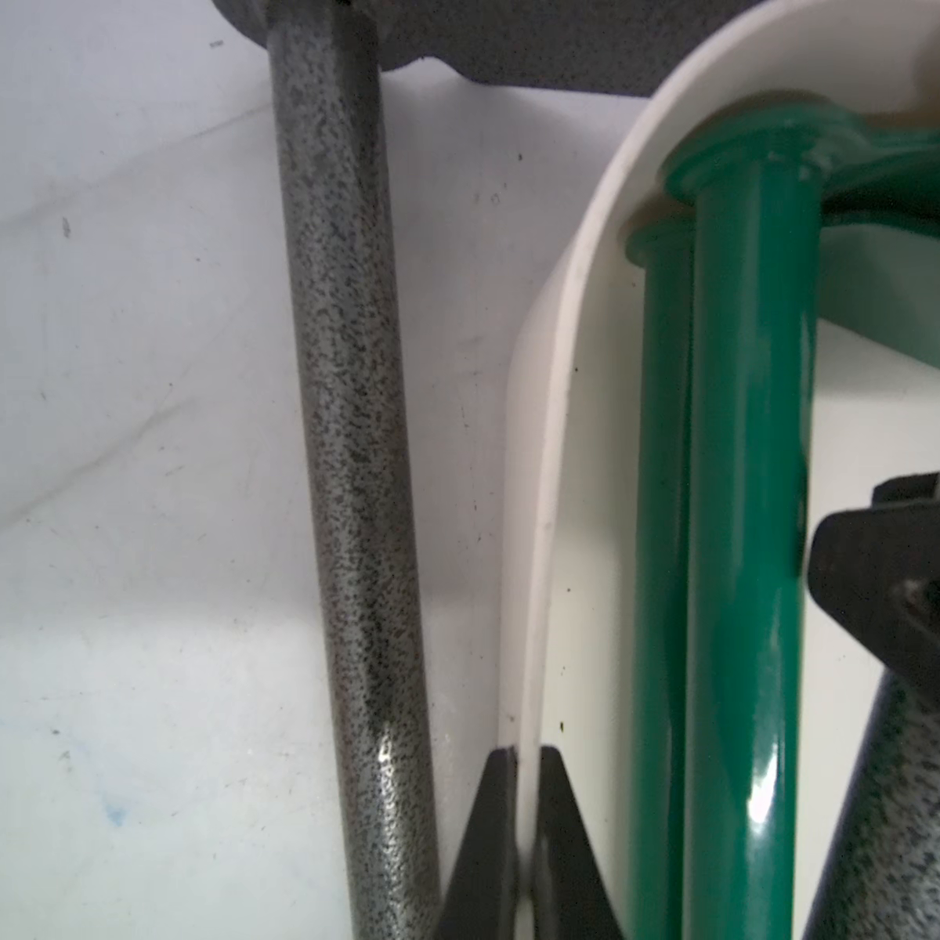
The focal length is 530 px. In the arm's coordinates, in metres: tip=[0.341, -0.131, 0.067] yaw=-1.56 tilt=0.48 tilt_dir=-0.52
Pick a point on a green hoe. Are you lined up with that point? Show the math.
Green hoe: pixel (747, 489)
Spot straight below the gripper: (456, 656)
Gap right in the picture ≈ 0.044 m
Gap up in the picture ≈ 0.048 m
Picture right, in the arm's axes = (cos(yaw), sin(yaw)) = (cos(-1.56), sin(-1.56)) = (0.011, -1.000)
Picture up, in the arm's axes = (-sin(yaw), cos(yaw)) = (1.000, 0.011)
Move = gap right × picture right + gap up × picture up = 0.044 × (0.011, -1.000) + 0.048 × (1.000, 0.011) = (0.048, -0.043) m
New position = tip + move = (0.341, -0.131) + (0.048, -0.043) = (0.389, -0.174) m
Distance to move = √(0.048² + (-0.043)²) = 0.064 m
Lined up (within 0.02 m)? 0.064 ≥ 0.02, so no
